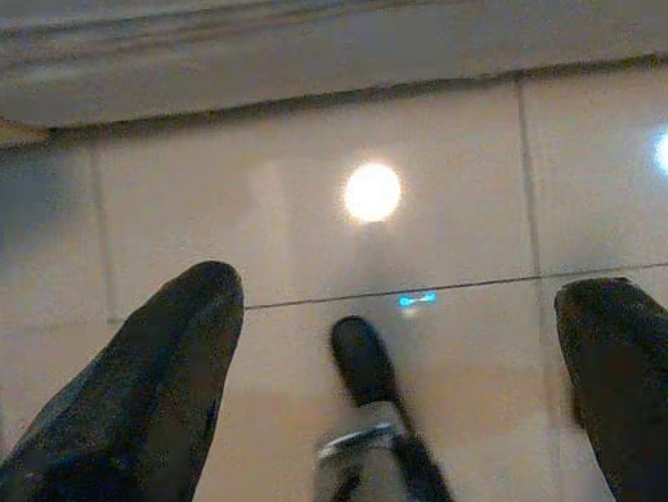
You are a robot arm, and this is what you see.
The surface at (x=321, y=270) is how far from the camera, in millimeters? ~683 mm
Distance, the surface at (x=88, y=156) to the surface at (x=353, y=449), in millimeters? ~560 mm
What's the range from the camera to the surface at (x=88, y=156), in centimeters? ~70.8 cm
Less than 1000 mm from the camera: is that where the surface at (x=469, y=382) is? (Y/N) Y
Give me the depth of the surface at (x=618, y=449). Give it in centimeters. ~8.0 cm
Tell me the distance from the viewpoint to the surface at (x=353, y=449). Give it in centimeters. ~33.7 cm
